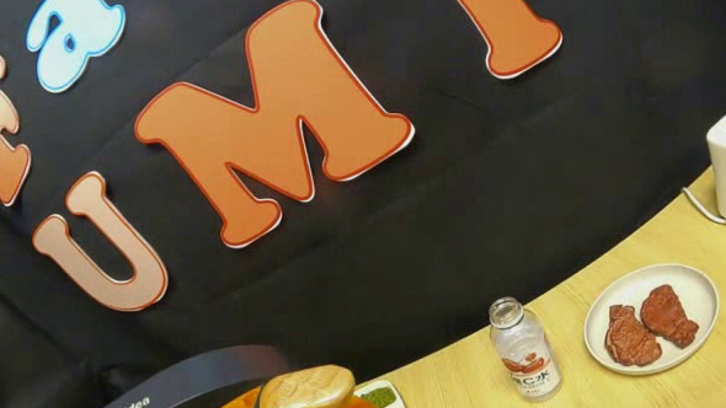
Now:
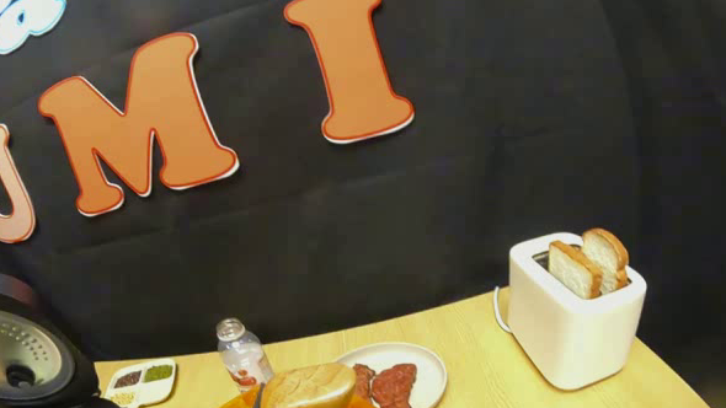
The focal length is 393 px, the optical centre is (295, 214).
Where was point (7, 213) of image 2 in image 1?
[127, 276]
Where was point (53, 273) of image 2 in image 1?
[204, 329]
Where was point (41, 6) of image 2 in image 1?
[91, 23]
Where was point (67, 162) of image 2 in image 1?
[194, 190]
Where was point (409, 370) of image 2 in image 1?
[667, 292]
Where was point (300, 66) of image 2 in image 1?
[440, 8]
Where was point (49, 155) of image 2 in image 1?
[167, 189]
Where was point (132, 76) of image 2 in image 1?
[251, 62]
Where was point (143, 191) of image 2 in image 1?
[305, 195]
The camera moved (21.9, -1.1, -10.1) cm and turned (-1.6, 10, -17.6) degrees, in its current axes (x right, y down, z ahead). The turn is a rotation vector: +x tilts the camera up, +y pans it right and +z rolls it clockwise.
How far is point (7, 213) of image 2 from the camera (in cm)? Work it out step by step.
Match in image 1: (127, 276)
Lens distortion: too large to triangulate
Depth by eye ≈ 76.3 cm
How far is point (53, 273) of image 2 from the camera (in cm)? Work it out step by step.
Match in image 1: (204, 329)
Lens distortion: too large to triangulate
Depth by eye ≈ 79.9 cm
